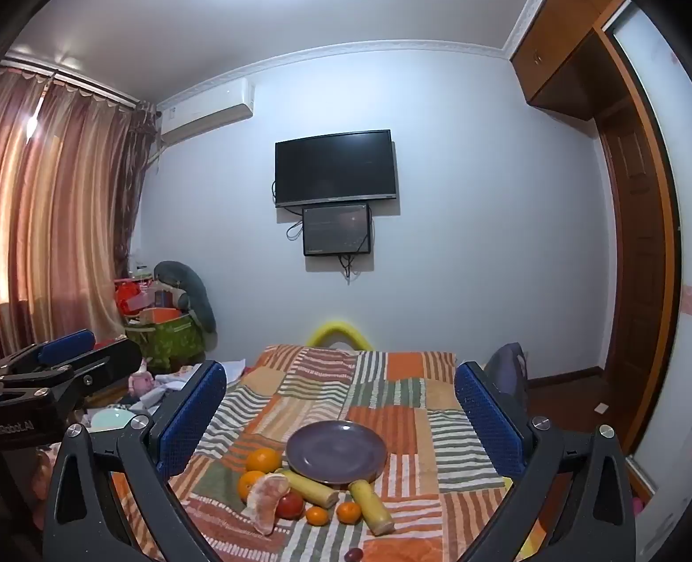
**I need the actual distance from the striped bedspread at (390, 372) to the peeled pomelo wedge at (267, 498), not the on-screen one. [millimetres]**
559 mm

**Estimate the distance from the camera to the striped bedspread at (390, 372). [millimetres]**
788 mm

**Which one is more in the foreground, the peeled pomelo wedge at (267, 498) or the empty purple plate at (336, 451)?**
The peeled pomelo wedge

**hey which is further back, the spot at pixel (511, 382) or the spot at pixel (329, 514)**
The spot at pixel (511, 382)

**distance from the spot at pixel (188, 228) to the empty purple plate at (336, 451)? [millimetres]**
1905 mm

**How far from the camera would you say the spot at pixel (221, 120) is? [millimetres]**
1636 mm

